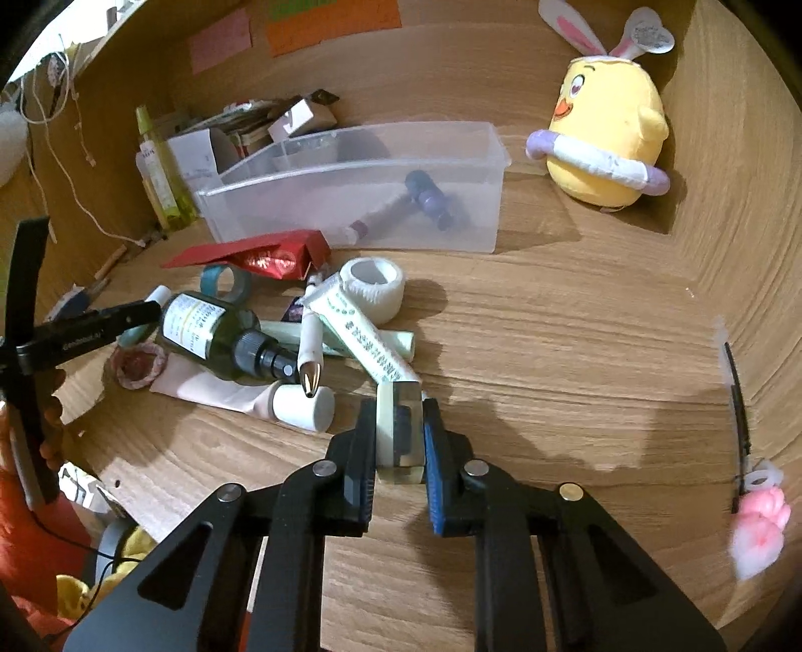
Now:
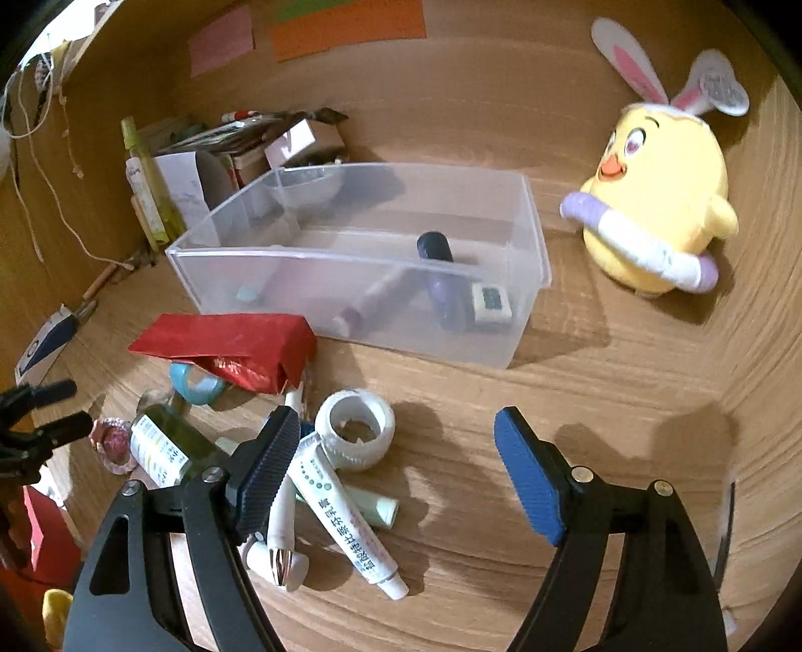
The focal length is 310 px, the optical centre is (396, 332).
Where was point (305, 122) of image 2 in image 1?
[303, 101]
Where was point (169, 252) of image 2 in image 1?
[198, 194]
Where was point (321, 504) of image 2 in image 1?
[347, 326]
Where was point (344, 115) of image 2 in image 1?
[336, 96]
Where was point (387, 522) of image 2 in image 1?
[407, 348]
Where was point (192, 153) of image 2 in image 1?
[206, 130]
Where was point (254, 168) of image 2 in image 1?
[260, 144]
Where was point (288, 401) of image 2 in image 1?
[311, 281]
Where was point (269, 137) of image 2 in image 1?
[273, 116]
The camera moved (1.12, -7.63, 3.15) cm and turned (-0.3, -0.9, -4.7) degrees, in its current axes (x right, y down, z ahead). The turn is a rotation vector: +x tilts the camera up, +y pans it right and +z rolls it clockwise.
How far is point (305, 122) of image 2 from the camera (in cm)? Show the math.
Match in image 1: (303, 101)
Lens distortion: too large to triangulate
Depth: about 27.7 cm
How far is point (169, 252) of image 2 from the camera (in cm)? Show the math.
Match in image 1: (198, 194)
Lens distortion: too large to triangulate
Depth: about 18.2 cm
